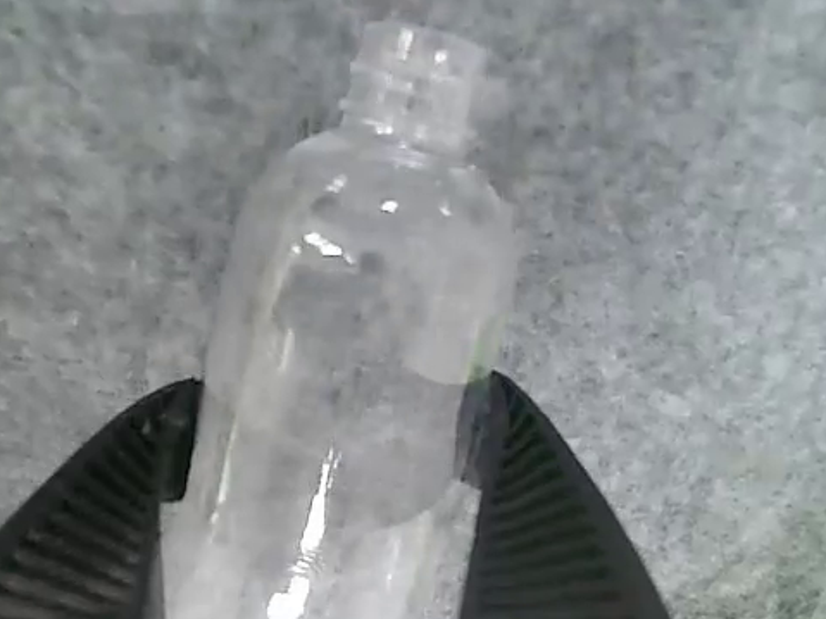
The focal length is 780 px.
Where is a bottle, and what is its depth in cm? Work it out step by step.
Position in the image: (369, 276)
Opposite edges: (212, 339), (471, 397)
Size in the image = √((471 - 212)² + (397 - 339)²) = 265 px
Real size ≈ 4.5 cm
Depth = focal length · real size / size in the image = 780 · 4.5 / 265 = 13.2 cm
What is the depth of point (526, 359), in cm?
14.7
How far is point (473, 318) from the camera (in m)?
0.133
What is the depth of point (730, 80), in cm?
13.7
